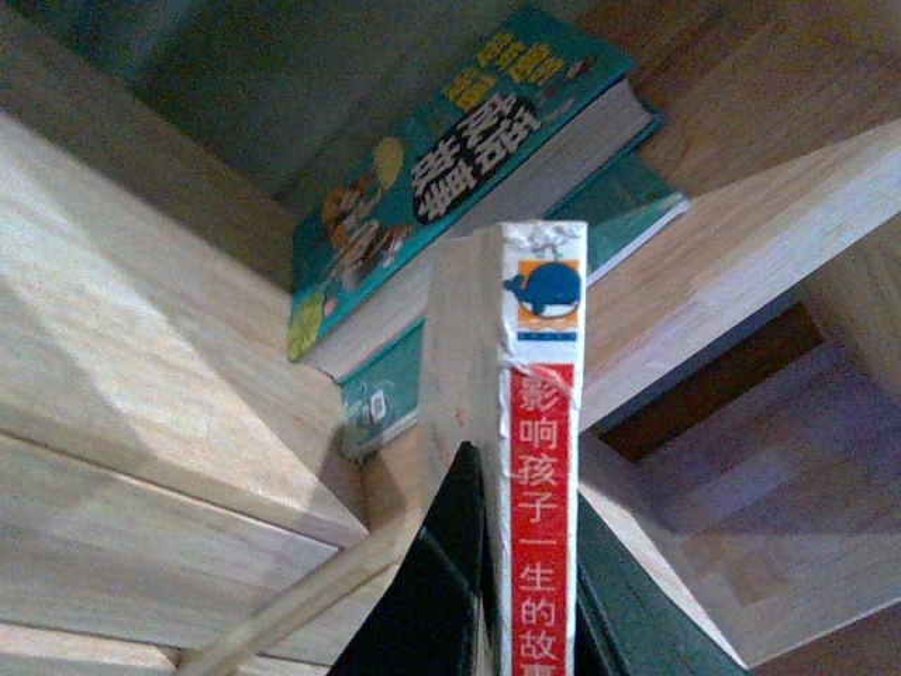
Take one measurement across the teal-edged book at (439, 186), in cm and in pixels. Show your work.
True size ≈ 25.2 cm
Endpoints: (293, 306), (610, 47)
Apparent size = sqrt((610 - 293)^2 + (306 - 47)^2) = 409 px
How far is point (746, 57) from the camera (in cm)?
28.2
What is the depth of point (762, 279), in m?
0.235
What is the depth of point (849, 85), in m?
0.232
